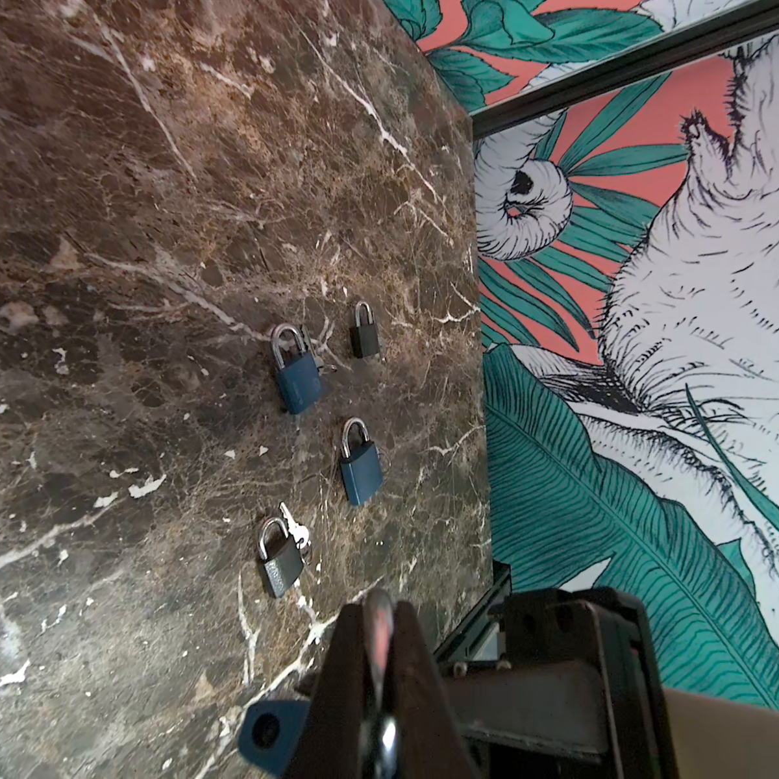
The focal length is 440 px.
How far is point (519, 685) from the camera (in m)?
0.117
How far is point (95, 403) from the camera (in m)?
0.227
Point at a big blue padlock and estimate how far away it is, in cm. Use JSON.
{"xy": [359, 463], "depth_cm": 39.0}
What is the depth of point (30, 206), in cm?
20.8
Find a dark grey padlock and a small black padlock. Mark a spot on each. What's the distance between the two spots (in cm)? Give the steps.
Dark grey padlock: at (281, 563), depth ≈ 31.1 cm
Small black padlock: at (363, 333), depth ≈ 41.5 cm
Difference across the image ≈ 17.1 cm
Depth difference = 41.5 - 31.1 = 10.4 cm
Straight-line distance = √(difference across the image² + depth difference²) = √(17.1² + 10.4²) = 20.0 cm
